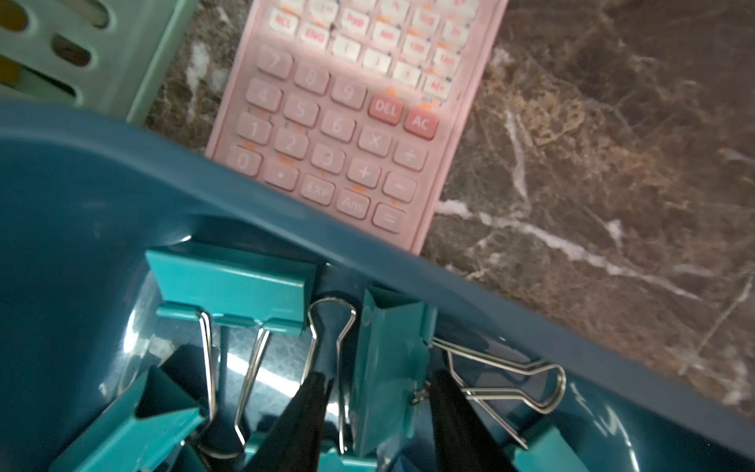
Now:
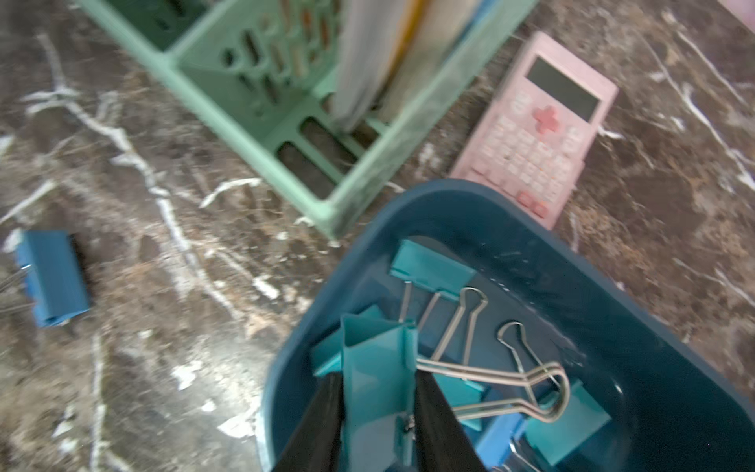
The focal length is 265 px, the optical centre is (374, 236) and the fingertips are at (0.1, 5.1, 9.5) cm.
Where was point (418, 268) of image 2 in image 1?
[210, 294]
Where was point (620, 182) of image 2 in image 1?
[603, 20]
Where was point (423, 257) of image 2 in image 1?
[208, 274]
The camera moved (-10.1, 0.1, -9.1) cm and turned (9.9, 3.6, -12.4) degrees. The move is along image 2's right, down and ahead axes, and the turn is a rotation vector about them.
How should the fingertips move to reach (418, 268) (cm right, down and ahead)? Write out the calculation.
In image 1: (210, 294)
Lens distortion: small
Without the rotation = (210, 294) rotated by (-9.9, -3.6, 12.4) degrees = (163, 305)
Parallax in x = 163 − 418 = -255 px
Pixels from centre = 163 − 374 = -211 px
Depth = (focal length × move right − pixels from centre × move ahead) / parallax = (265 × (-10.1) − (-211) × (-9.1)) / (-255) = (-2676.5 − 1920.1) / (-255) = -4596.6 / (-255) = 18.0 cm
Right of the camera ≈ 3.0 cm
Down from the camera ≈ 2.0 cm
From the fingertips = (right, down, depth) − fingertips = (3.0, 2.0, 18.0) − (0.1, 5.1, 9.5) = (2.9, -3.1, 8.5) cm
Is that point where the fingertips would close? no
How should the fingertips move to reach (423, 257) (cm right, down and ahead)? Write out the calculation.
In image 1: (208, 274)
Lens distortion: small
Without the rotation = (208, 274) rotated by (-9.9, -3.6, 12.4) degrees = (169, 283)
Parallax in x = 169 − 423 = -254 px
Pixels from centre = 169 − 374 = -205 px
Depth = (focal length × move right − pixels from centre × move ahead) / parallax = (265 × (-10.1) − (-205) × (-9.1)) / (-254) = (-2676.5 − 1865.5) / (-254) = -4542 / (-254) = 17.9 cm
Right of the camera = (x − centre x) × depth / focal length = (423 − 374) × 17.9 / 265 = 3.3 cm
Down from the camera = (y − centre y) × depth / focal length = (257 − 236) × 17.9 / 265 = 1.4 cm
From the fingertips = (right, down, depth) − fingertips = (3.3, 1.4, 17.9) − (0.1, 5.1, 9.5) = (3.2, -3.7, 8.4) cm
Is that point where the fingertips would close? no
